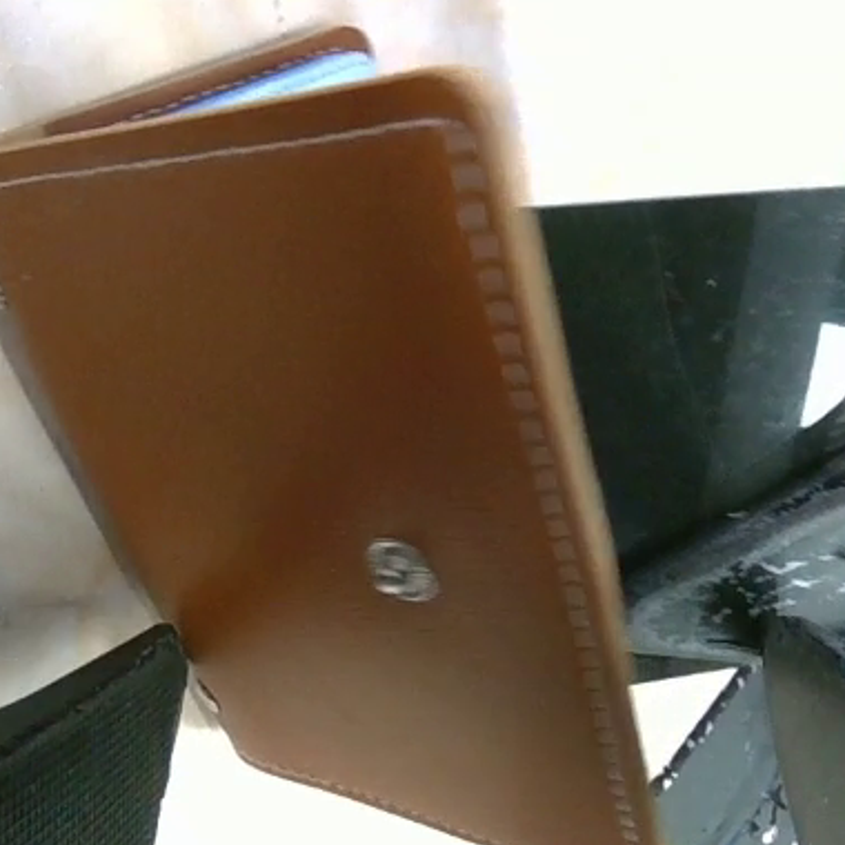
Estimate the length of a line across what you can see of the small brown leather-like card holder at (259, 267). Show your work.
True span: about 12.3 cm
Edge pixels: (189, 74), (440, 827)
Apparent span = sqrt((440 - 189)^2 + (827 - 74)^2) = 794 px
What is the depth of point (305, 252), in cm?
9.5
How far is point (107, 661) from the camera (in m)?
0.125
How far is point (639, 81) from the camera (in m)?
0.238
